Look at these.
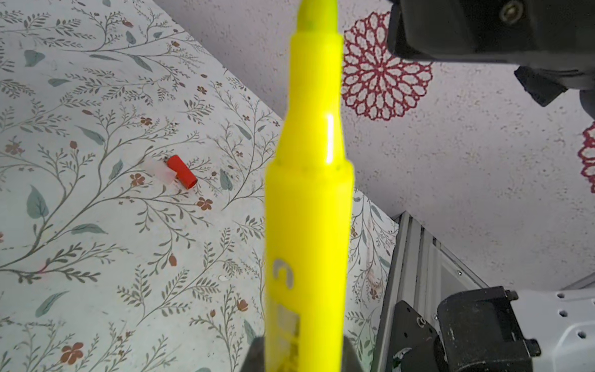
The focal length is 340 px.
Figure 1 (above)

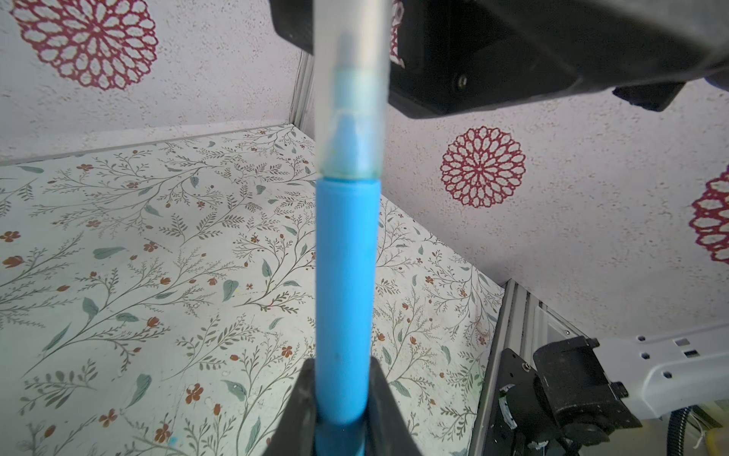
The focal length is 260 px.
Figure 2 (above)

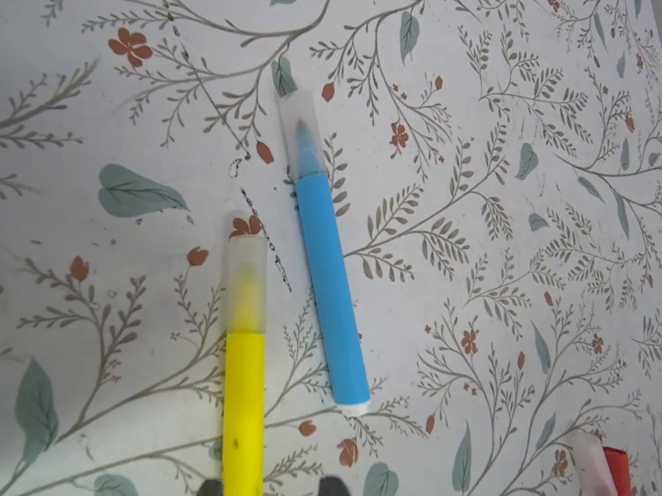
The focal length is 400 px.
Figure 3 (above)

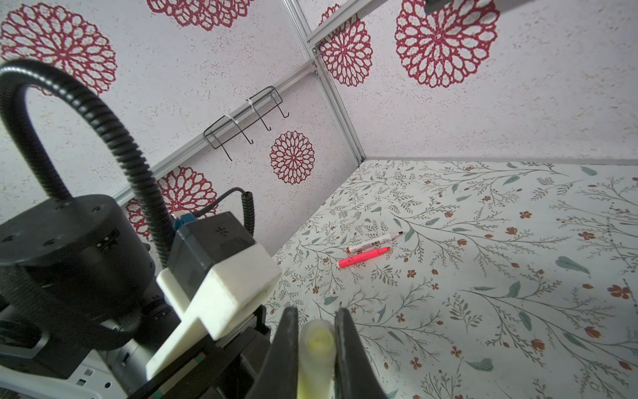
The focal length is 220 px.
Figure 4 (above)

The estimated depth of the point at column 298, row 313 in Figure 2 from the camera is 37 centimetres.
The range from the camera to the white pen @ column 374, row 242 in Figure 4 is 50 centimetres.
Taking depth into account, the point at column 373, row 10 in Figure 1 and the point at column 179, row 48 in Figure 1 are 33 centimetres apart.
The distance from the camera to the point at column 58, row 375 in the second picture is 24 centimetres.
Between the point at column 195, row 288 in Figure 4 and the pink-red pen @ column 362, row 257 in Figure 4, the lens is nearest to the point at column 195, row 288 in Figure 4.
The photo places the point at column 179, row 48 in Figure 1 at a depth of 56 centimetres.
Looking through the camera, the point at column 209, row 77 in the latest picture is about 61 centimetres away.
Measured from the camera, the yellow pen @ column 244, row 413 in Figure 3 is 14 centimetres away.
